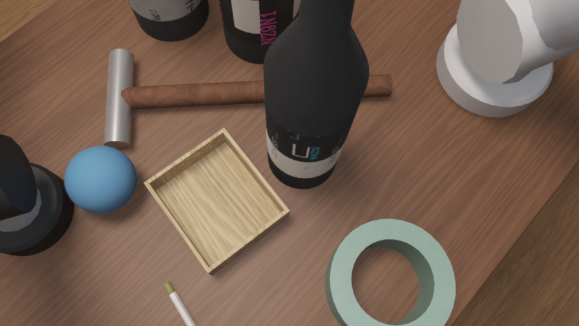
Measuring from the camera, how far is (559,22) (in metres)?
0.377

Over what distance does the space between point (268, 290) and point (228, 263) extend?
48mm

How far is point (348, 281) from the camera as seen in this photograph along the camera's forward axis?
415mm

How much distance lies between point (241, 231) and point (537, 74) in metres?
0.365

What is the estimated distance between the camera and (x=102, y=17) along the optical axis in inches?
21.79

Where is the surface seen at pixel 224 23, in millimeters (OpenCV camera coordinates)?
(-71, -152, 501)

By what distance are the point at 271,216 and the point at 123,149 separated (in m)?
0.178

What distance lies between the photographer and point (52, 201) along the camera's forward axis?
0.444 m

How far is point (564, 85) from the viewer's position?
542 mm

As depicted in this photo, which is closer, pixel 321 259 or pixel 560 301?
pixel 321 259

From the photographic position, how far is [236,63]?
0.538 meters

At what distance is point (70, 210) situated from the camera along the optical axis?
46.5 cm

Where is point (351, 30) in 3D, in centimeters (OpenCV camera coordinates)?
(3.9, -8.2, 28.5)

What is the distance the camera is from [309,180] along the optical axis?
46.3 centimetres

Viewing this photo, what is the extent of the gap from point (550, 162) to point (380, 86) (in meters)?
0.206

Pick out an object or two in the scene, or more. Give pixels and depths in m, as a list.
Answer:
- hammer (182,96): 0.497 m
- ball (100,179): 0.423 m
- tray (217,201): 0.482 m

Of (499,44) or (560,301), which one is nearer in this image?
(499,44)

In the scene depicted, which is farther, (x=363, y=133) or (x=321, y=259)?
(x=363, y=133)
